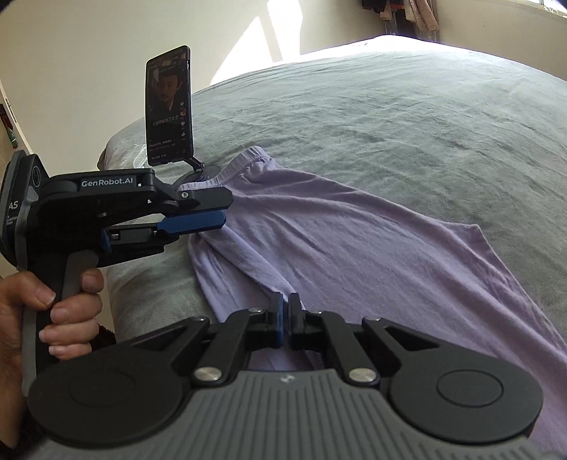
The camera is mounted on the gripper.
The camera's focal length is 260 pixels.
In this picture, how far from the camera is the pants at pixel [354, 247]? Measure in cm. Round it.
19 centimetres.

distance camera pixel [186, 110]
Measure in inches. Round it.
12 inches.

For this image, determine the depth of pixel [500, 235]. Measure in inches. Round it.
7 inches.

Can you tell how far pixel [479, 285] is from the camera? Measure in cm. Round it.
14 centimetres.

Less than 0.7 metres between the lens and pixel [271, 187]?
Yes.

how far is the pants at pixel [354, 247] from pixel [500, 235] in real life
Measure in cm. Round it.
13 centimetres.

